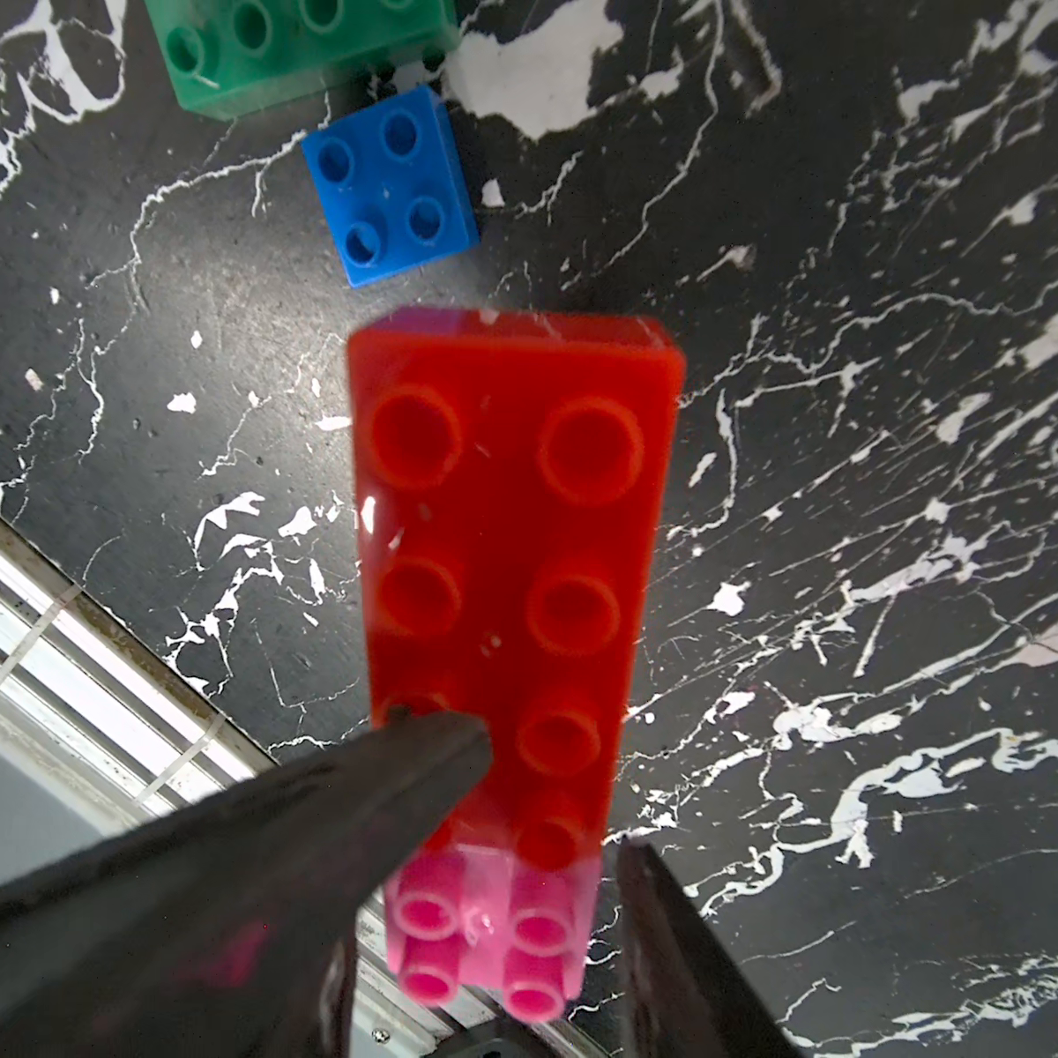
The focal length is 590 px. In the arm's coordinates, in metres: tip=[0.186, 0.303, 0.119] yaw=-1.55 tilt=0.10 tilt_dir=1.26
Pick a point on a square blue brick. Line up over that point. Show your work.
Square blue brick: at (393, 182)
Spot straight below the gripper: (530, 554)
Gap right in the image ≈ -0.033 m
Gap up in the image ≈ 0.099 m
Image right, in the arm's axes = (cos(yaw), sin(yaw)) = (cos(-1.55), sin(-1.55)) = (0.021, -1.000)
Image up, in the arm's axes = (-sin(yaw), cos(yaw)) = (1.000, 0.021)
Move = gap right × image right + gap up × image up = -0.033 × (0.021, -1.000) + 0.099 × (1.000, 0.021) = (0.098, 0.035) m
New position = tip + move = (0.186, 0.303) + (0.098, 0.035) = (0.284, 0.338) m
Distance to move = √(0.098² + 0.035²) = 0.104 m
Lined up before the move (within 0.02 m)? 0.104 ≥ 0.02, so no
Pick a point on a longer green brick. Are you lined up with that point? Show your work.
Longer green brick: at (302, 45)
Spot straight below the gripper: (530, 554)
Gap right in the image ≈ -0.051 m
Gap up in the image ≈ 0.122 m
Image right, in the arm's axes = (cos(yaw), sin(yaw)) = (cos(-1.55), sin(-1.55)) = (0.021, -1.000)
Image up, in the arm's axes = (-sin(yaw), cos(yaw)) = (1.000, 0.021)
Move = gap right × image right + gap up × image up = -0.051 × (0.021, -1.000) + 0.122 × (1.000, 0.021) = (0.121, 0.054) m
New position = tip + move = (0.186, 0.303) + (0.121, 0.054) = (0.307, 0.357) m
Distance to move = √(0.121² + 0.054²) = 0.133 m
Lined up (within 0.02 m)? 0.133 ≥ 0.02, so no
